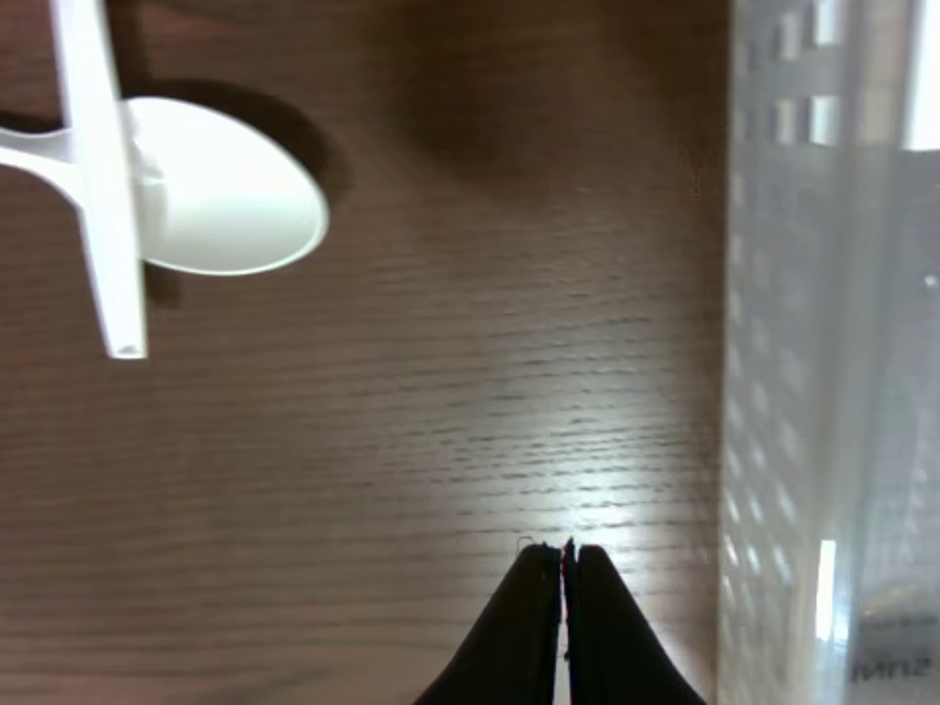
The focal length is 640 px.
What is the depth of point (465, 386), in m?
0.171
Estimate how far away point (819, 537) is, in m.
0.191
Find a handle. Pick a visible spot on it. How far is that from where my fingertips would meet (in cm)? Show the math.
Where the fingertips would meet: pixel (548, 578), depth ≈ 9.5 cm
Handle: pixel (83, 40), depth ≈ 13.5 cm
Ahead = object depth - fingertip depth = 13.5 - 9.5 = 4.0 cm
Right of the fingertips ≈ -10.0 cm
Down from the fingertips ≈ -10.1 cm
Distance = sqrt(ahead^2 + right^2 + down^2) = sqrt(4.0^2 + (-10.0)^2 + (-10.1)^2) = 14.8 cm
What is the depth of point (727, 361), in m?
0.172
